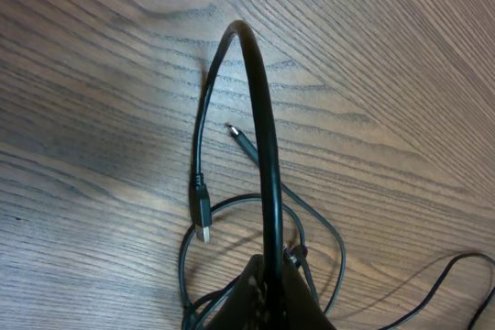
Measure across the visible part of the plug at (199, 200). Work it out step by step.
True span ≈ 4.8 cm
Opposite edges: (197, 174), (203, 241)
Span in the image = √((203 - 197)² + (241 - 174)²) = 67 px
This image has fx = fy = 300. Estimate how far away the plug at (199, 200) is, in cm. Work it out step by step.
Depth = focal length × true span / span in the image = 300 × 4.8 / 67 = 21.5 cm
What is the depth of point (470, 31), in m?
0.262
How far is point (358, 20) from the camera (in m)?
0.215
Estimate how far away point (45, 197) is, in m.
0.172
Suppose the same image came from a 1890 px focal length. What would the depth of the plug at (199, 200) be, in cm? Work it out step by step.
Depth = focal length × true span / span in the image = 1890 × 4.8 / 67 = 135.4 cm
